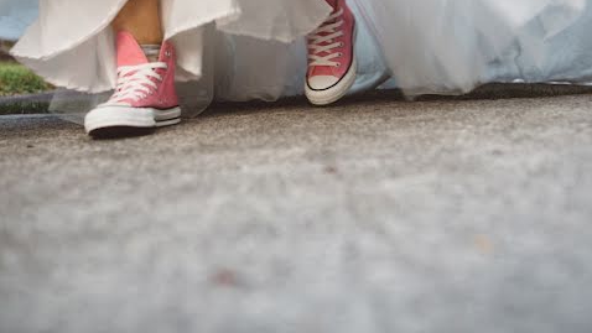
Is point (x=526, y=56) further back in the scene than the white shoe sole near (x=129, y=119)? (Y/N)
Y

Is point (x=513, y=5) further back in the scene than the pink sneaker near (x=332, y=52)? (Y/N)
N

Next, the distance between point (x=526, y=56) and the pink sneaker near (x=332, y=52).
37.2 cm

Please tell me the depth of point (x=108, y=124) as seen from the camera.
108.1 cm

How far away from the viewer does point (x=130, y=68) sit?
118.7 cm

